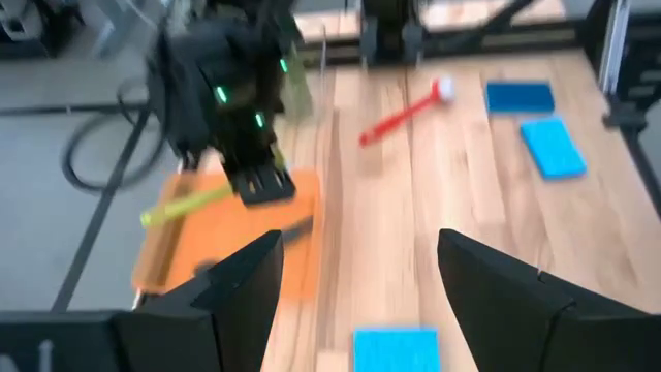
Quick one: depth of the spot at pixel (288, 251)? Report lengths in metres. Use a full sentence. The z-distance from the camera to the spot at pixel (288, 251) is 0.514 metres.
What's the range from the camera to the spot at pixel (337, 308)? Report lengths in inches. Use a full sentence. Looking through the camera, the spot at pixel (337, 308) is about 18.3 inches away.
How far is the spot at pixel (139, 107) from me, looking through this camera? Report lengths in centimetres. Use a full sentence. Seen from the camera, the spot at pixel (139, 107) lies at a depth of 199.6 centimetres.
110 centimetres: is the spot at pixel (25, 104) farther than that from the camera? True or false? True.
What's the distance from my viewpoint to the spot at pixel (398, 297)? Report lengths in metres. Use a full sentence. Measured from the camera, the spot at pixel (398, 297) is 0.459 metres away.
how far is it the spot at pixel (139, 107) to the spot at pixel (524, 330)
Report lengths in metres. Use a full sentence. The distance separating the spot at pixel (139, 107) and the spot at pixel (524, 330) is roughly 2.331 metres.
